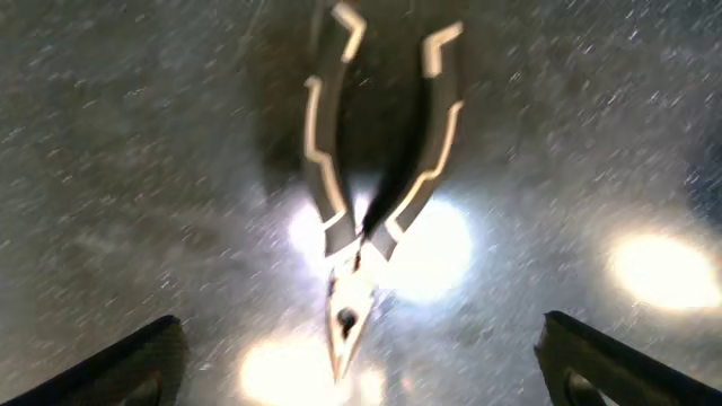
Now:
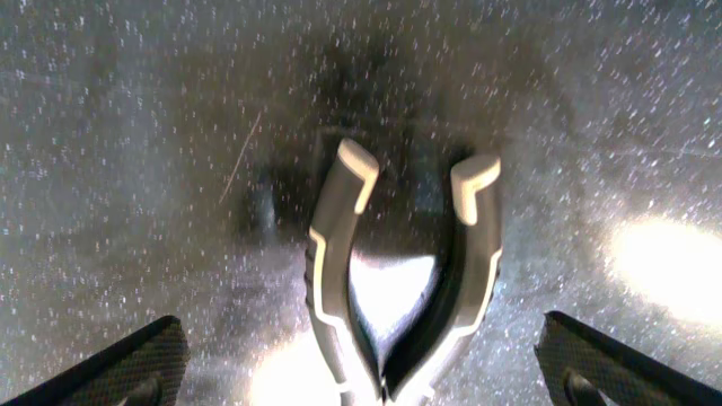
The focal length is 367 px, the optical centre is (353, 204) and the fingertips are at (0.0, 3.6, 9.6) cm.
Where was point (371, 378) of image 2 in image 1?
[349, 222]
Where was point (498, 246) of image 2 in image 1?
[459, 97]
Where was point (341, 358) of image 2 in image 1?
[326, 195]
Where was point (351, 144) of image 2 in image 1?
[342, 4]
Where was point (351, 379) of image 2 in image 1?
[335, 214]
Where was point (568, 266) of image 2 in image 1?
[518, 138]
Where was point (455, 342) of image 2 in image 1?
[419, 186]
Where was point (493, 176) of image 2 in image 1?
[456, 32]
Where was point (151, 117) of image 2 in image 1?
out of view
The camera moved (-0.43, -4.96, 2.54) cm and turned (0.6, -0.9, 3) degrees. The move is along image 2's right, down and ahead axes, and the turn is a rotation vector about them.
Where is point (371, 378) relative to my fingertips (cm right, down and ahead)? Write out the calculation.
In image 1: (349, 222)
Lens distortion: small
Corrected for the turn = (349, 222) rotated by (-0.6, 0.9, -3) degrees = (356, 226)
Parallax in y = 226 − 378 = -152 px
Pixels from centre = 226 − 204 = 22 px
Depth = (focal length × move down − pixels from centre × move ahead) / parallax = (367 × (-4.96) − 22 × 2.54) / (-152) = (-1820.32 − 55.88) / (-152) = -1876.2 / (-152) = 12.3 cm
Right of the camera = (x − centre x) × depth / focal length = (371 − 353) × 12.3 / 367 = 0.6 cm
Down from the camera = (y − centre y) × depth / focal length = (378 − 204) × 12.3 / 367 = 5.8 cm
From the fingertips = (right, down, depth) − fingertips = (0.6, 5.8, 12.3) − (0.0, 3.6, 9.6) = (0.6, 2.2, 2.7) cm
If I closed now, would that point be between the fingertips? no
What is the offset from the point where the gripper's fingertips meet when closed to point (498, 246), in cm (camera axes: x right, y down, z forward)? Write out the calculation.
In image 1: (459, 97)
Lens distortion: small
Corrected for the turn = (459, 97) rotated by (-0.6, 0.9, -3) degrees = (459, 95)
Parallax in y = 95 − 246 = -151 px
Pixels from centre = 95 − 204 = -109 px
Depth = (focal length × move down − pixels from centre × move ahead) / parallax = (367 × (-4.96) − (-109) × 2.54) / (-151) = (-1820.32 − (-276.86)) / (-151) = -1543.46 / (-151) = 10.2 cm
Right of the camera = (x − centre x) × depth / focal length = (498 − 353) × 10.2 / 367 = 4.0 cm
Down from the camera = (y − centre y) × depth / focal length = (246 − 204) × 10.2 / 367 = 1.2 cm
From the fingertips = (right, down, depth) − fingertips = (4.0, 1.2, 10.2) − (0.0, 3.6, 9.6) = (4.0, -2.4, 0.6) cm
If I closed now, would that point be between the fingertips? no
